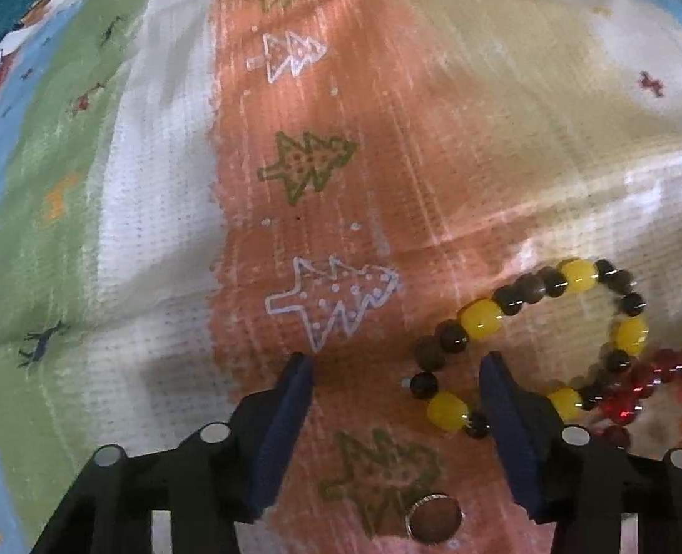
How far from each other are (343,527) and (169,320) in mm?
93

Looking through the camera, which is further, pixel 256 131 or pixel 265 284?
pixel 256 131

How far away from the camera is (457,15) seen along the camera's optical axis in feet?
0.55

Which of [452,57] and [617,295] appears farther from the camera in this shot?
[452,57]

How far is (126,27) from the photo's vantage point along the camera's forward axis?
0.703ft

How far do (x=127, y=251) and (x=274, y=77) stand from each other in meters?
0.11

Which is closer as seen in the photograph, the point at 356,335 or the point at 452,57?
the point at 356,335

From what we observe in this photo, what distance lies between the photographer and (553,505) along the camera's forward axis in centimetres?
5.6

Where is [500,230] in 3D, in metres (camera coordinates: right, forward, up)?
(0.056, 0.126, 0.017)

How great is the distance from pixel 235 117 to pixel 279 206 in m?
0.06

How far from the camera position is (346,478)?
0.12 m

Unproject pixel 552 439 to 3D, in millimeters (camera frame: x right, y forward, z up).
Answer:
(45, 70, -36)

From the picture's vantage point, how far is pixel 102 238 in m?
0.16

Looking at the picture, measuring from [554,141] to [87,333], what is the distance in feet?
0.68

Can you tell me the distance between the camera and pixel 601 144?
128 mm

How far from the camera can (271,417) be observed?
88 mm

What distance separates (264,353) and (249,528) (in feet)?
0.21

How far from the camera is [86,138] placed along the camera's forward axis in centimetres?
18.1

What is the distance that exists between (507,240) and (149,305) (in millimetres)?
135

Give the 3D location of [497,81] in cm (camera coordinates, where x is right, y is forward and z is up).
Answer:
(6.9, 15.0, 9.0)

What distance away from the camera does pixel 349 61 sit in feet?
0.55
